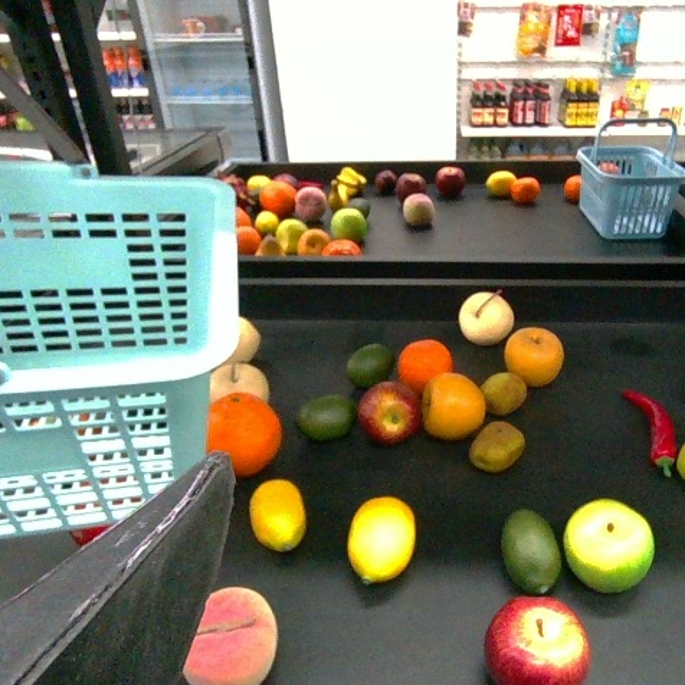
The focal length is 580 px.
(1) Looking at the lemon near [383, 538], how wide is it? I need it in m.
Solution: I'd put it at 0.069 metres.
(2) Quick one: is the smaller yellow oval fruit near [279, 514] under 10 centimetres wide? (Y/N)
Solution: Y.
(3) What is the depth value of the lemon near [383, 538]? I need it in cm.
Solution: It's roughly 55.6 centimetres from the lens.
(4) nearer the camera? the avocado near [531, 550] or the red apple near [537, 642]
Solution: It looks like the red apple is nearer.
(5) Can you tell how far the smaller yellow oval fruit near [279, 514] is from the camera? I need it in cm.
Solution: Close to 58.5 centimetres.
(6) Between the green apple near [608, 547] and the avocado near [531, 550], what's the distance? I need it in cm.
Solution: Somewhere around 7.1 centimetres.
